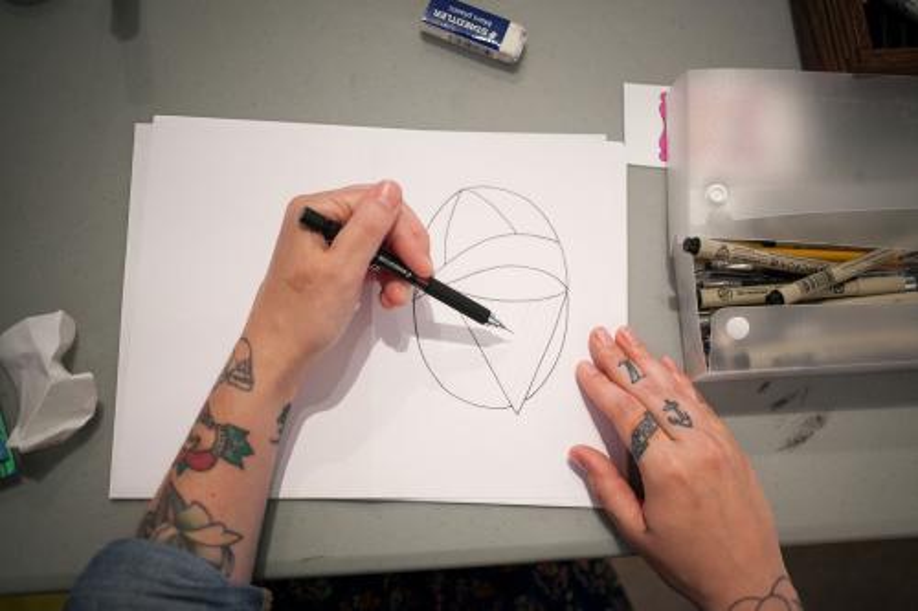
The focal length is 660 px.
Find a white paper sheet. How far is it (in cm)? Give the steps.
Location: (379, 349)
Edge pixels: (125, 294), (621, 320)
Size in pixels = √((621 - 125)² + (320 - 294)²) = 497 px
True size ≈ 28.8 cm
Distance = focal length · true size / size in pixels = 660 · 28.8 / 497 = 38.2 cm
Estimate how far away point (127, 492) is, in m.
0.36
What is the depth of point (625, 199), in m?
0.41
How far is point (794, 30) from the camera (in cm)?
43.7
